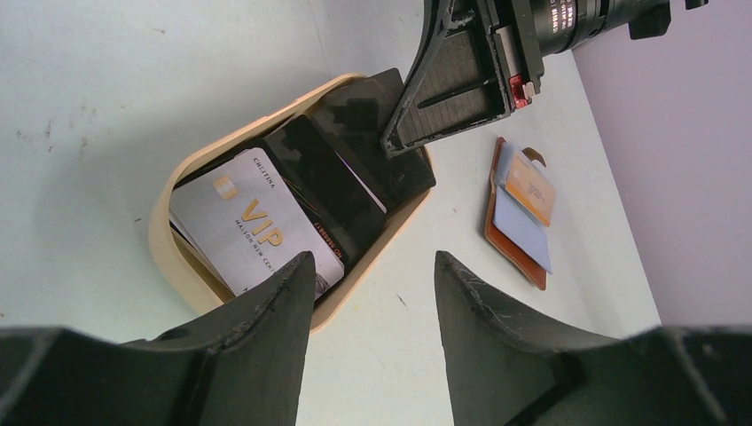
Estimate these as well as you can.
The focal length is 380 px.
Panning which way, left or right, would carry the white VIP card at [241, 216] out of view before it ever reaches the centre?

right

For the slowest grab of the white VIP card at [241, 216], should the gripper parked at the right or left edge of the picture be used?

right

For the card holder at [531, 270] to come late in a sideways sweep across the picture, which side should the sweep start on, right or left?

left

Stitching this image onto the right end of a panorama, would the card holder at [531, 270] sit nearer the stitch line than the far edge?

no

